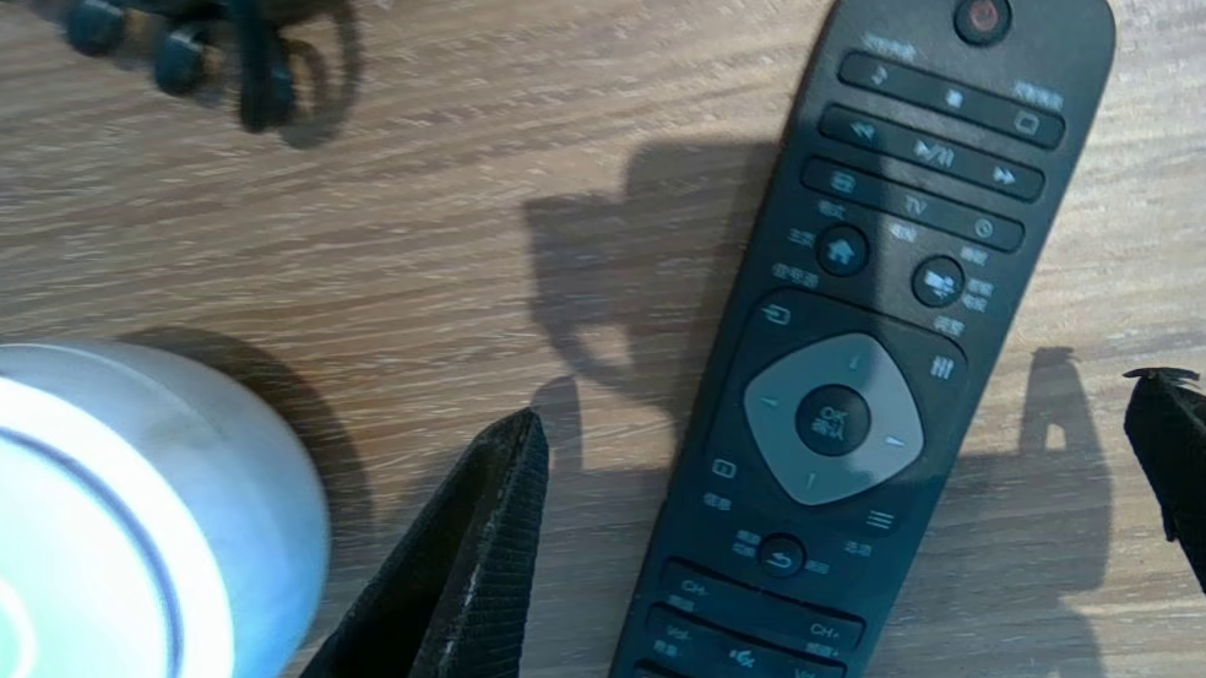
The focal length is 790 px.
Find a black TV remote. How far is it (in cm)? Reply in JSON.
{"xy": [962, 57], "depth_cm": 13.0}
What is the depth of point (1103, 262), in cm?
15.5
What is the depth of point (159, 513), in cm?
13.2
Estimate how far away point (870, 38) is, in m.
0.132
